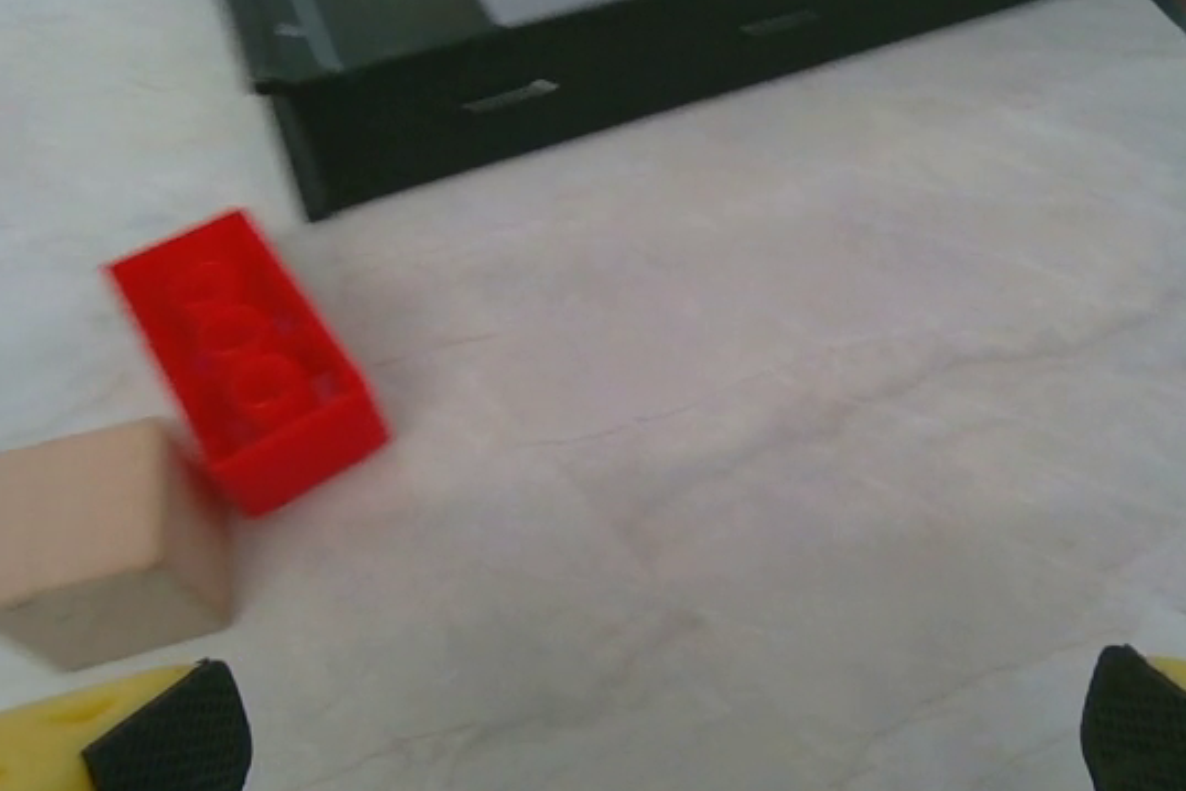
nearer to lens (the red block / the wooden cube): the wooden cube
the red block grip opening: 3 cm
